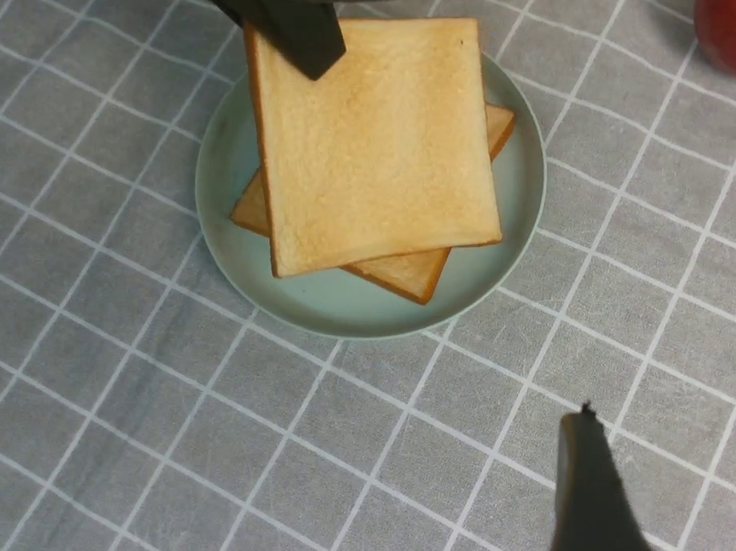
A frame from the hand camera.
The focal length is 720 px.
Check whether the distance from the camera to the spot at <673, 284> exceeds 29 inches.
(a) No
(b) Yes
Answer: a
Check whether the distance from the camera to the spot at <30, 169> exceeds 40 inches.
(a) No
(b) Yes
Answer: a
Check whether the distance from the camera to the spot at <176, 260> exceeds 30 inches.
(a) No
(b) Yes
Answer: a
